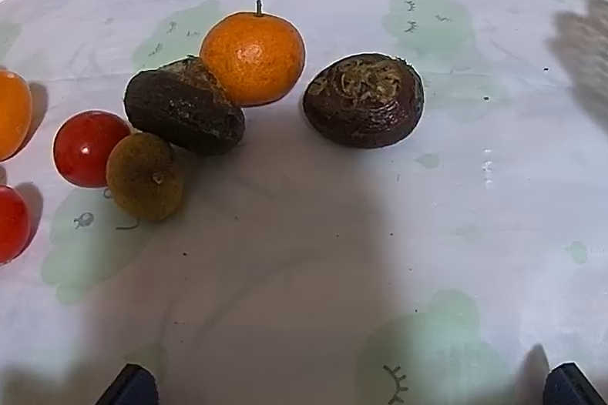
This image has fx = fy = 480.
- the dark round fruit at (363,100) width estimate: 4.1 centimetres.
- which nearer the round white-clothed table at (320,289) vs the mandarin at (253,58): The round white-clothed table.
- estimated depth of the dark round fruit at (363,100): 14.8 centimetres.
